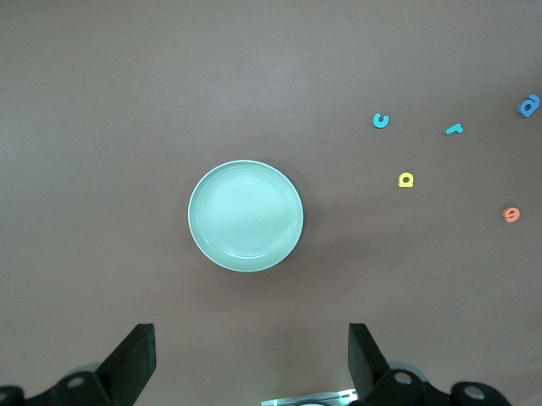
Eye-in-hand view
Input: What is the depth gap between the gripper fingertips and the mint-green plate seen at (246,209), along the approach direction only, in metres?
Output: It's 0.420 metres.
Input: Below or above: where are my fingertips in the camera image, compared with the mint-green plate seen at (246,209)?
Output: The fingertips appear below the mint-green plate seen at (246,209) in the camera image.
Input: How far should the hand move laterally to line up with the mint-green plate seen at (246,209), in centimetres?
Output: 3.9 centimetres to the left to line up with the mint-green plate seen at (246,209).
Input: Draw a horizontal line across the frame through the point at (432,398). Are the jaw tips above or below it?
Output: In the frame, the jaw tips are above the point at (432,398).
